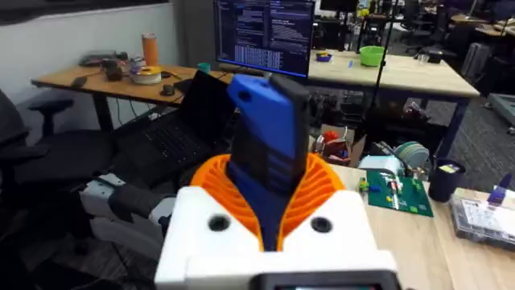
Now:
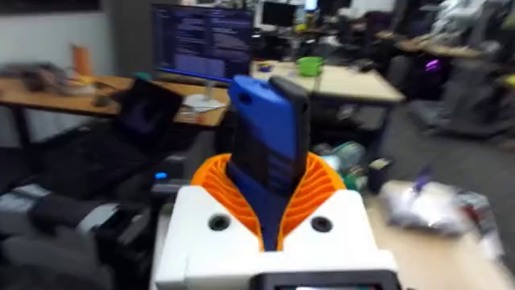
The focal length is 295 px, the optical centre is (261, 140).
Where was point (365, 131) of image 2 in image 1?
[434, 128]
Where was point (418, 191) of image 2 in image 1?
[492, 201]
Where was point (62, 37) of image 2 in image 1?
[134, 29]
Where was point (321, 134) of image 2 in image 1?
[380, 128]
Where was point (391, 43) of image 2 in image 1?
[467, 28]
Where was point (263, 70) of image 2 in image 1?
[321, 60]
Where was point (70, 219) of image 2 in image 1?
[142, 210]
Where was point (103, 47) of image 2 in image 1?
[169, 38]
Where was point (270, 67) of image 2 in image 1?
[329, 56]
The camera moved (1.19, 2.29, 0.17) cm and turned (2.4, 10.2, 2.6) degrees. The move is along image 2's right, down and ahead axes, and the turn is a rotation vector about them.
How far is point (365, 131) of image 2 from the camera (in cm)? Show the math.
Match in image 1: (434, 128)
Lens distortion: small
With the camera's turn undone = (434, 128) rotated by (-2.4, -10.2, -2.6) degrees = (369, 135)
Parallax in x = 369 − 365 = 4 px, too small to triangulate
Depth ≈ 211.3 cm
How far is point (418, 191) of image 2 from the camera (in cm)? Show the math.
Match in image 1: (492, 201)
Lens distortion: small
With the camera's turn undone = (492, 201) rotated by (-2.4, -10.2, -2.6) degrees = (421, 198)
Parallax in y = 198 − 191 = 7 px, too small to triangulate
Depth ≈ 83.8 cm
